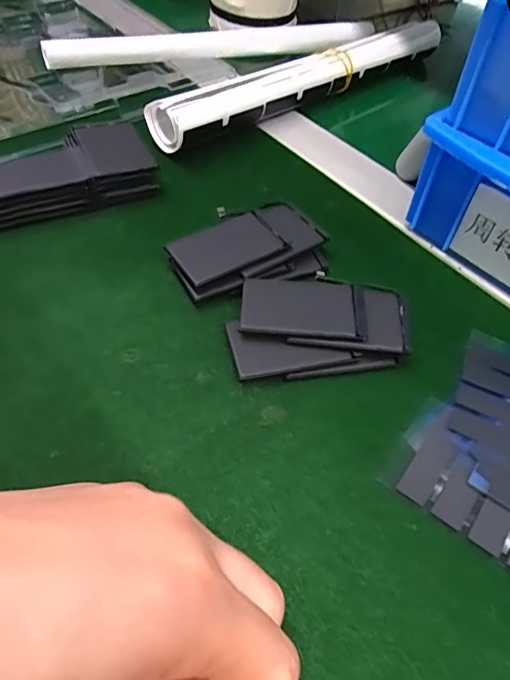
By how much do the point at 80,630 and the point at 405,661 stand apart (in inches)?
4.43

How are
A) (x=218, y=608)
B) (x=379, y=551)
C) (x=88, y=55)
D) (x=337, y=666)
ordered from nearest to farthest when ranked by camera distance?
(x=218, y=608) → (x=337, y=666) → (x=379, y=551) → (x=88, y=55)

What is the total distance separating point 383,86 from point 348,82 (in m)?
0.057

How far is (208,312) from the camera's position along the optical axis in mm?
243

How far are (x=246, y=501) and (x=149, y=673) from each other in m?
0.087

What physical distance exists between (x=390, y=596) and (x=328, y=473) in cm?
4.7

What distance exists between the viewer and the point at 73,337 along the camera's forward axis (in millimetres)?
229

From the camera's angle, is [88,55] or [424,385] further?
[88,55]

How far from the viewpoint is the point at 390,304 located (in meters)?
0.239

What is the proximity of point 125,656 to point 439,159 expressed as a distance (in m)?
0.250

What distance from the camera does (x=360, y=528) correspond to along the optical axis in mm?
182

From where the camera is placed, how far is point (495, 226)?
0.249m

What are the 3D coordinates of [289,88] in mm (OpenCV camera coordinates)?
(25, -183, 353)

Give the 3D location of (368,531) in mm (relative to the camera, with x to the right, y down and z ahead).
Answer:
(42, 72, 182)

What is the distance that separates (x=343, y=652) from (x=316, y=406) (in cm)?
9.2

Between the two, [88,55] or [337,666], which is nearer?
[337,666]

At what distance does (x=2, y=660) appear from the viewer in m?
0.092

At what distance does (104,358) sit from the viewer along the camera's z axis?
0.222 m

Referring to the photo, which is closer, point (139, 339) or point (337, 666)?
point (337, 666)

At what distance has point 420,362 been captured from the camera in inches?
9.04

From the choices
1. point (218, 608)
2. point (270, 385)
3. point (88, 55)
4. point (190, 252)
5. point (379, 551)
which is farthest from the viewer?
point (88, 55)

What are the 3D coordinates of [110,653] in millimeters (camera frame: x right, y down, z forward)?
(-29, 63, 98)

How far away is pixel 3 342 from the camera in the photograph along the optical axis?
226 mm
